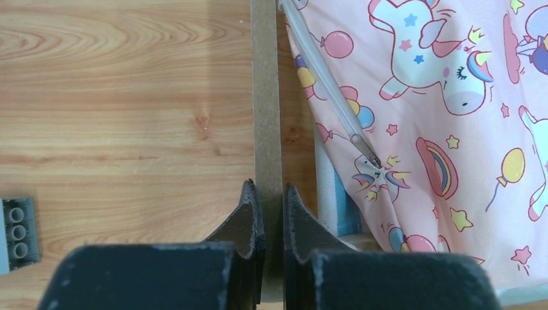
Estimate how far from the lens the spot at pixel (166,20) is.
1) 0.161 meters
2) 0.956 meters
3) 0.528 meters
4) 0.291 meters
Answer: 4) 0.291 meters
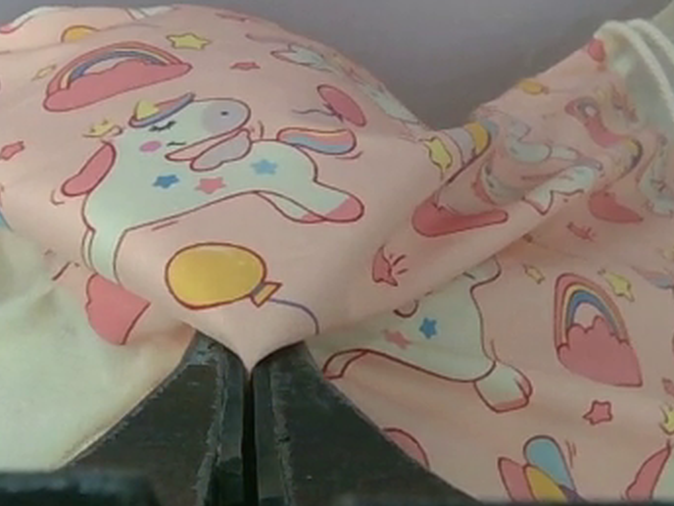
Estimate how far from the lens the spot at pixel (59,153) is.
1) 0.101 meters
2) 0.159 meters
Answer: 2) 0.159 meters
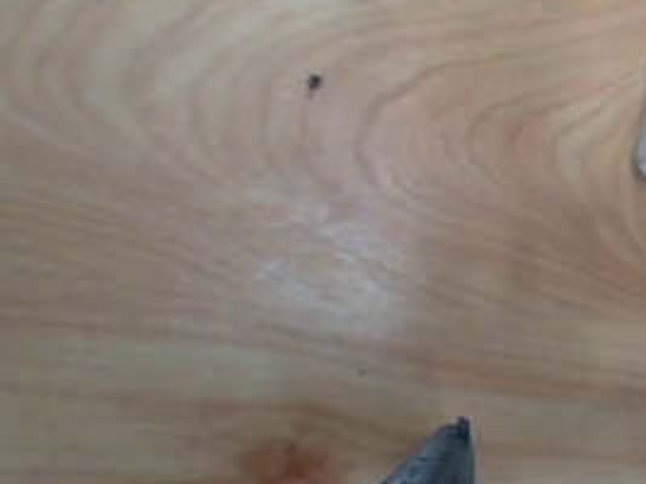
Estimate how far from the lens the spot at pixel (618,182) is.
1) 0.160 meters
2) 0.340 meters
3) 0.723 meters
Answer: 1) 0.160 meters
